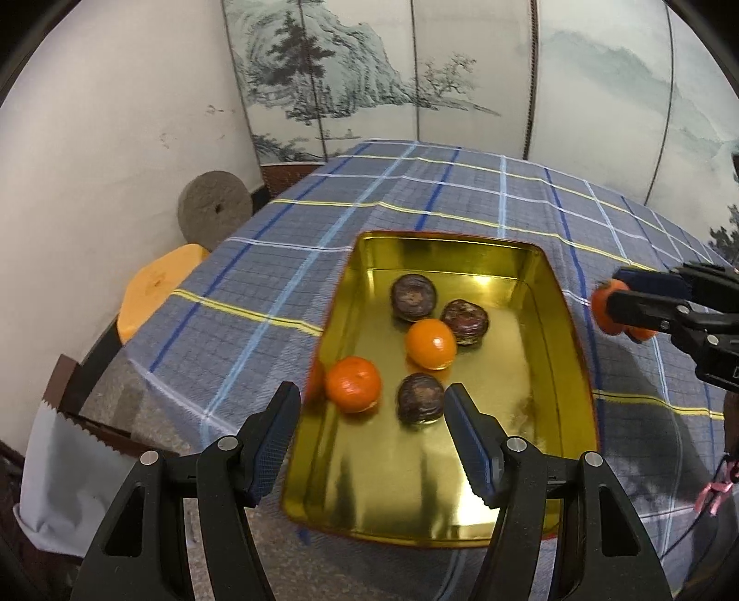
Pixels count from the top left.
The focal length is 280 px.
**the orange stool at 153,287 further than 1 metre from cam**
no

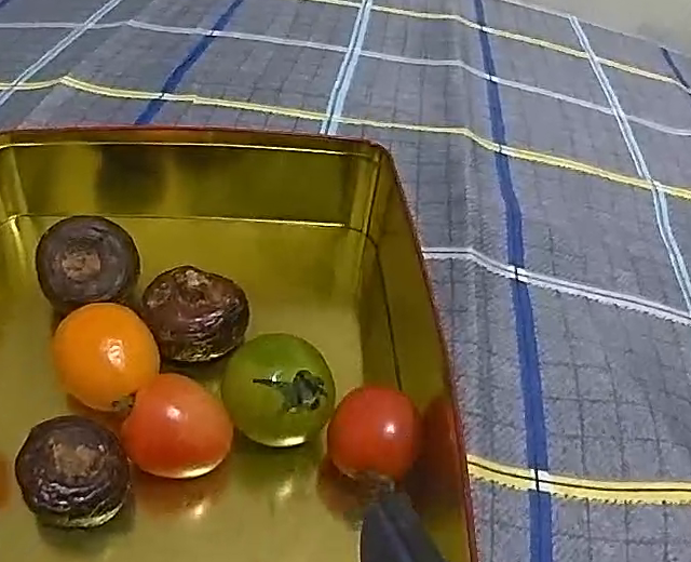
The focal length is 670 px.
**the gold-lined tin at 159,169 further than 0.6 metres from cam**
no

